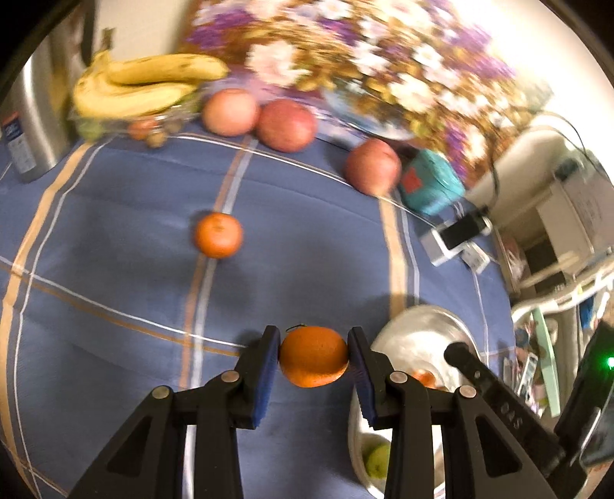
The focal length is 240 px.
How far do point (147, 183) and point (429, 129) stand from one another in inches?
15.96

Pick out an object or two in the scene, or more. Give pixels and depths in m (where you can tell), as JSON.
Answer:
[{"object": "steel flask", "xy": [27, 115]}, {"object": "teal tin", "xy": [432, 184], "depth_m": 0.299}, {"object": "clear tray", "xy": [174, 119]}, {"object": "steel bowl", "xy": [418, 326], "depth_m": 0.244}]

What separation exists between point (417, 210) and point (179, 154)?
1.171 ft

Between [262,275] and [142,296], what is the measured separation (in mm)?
109

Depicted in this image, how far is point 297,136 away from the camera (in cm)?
25.3

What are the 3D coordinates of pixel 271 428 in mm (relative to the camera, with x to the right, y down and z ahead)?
(-32, 128, 158)

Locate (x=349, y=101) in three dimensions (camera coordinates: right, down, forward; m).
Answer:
(0.055, -0.244, 0.273)

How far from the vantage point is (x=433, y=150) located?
12.98 inches

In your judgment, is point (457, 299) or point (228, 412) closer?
point (228, 412)

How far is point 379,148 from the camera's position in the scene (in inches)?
10.48

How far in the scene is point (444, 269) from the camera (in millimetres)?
331

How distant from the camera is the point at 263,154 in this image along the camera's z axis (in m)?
0.26

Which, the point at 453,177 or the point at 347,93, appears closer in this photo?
the point at 347,93

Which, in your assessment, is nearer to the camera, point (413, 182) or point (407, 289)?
point (407, 289)

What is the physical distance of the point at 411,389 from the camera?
6.5 centimetres

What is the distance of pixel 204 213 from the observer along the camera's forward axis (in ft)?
0.67

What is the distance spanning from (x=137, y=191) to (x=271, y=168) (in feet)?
0.51

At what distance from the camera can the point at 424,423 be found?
5.0 cm
